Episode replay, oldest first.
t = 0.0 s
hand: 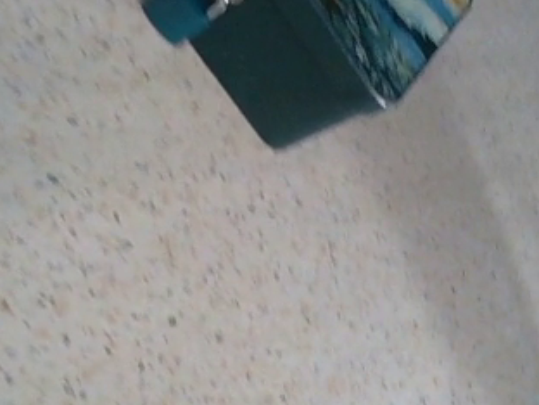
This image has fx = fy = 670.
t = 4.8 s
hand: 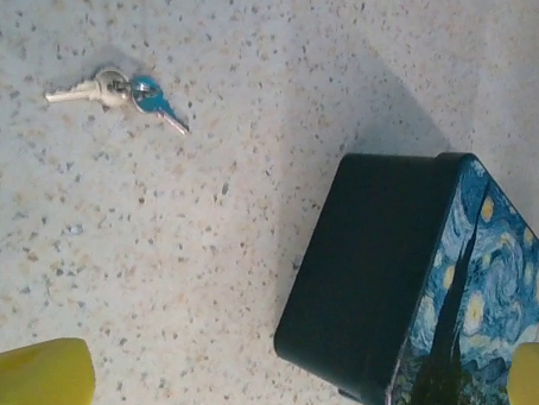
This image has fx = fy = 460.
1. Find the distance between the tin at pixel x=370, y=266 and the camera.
I'd estimate 223 millimeters.
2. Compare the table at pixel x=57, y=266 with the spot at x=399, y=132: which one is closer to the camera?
The table at pixel x=57, y=266 is the nearer one.
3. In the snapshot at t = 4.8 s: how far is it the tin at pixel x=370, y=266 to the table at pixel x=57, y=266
About 136 millimeters, straight-line.
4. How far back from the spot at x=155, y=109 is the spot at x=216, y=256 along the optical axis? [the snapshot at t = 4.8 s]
Something like 30 millimeters.
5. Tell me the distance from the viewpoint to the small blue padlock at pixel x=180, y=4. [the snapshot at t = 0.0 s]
It's roughly 297 millimeters from the lens.
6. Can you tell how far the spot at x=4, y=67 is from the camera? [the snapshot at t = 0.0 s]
Looks like 260 millimeters.
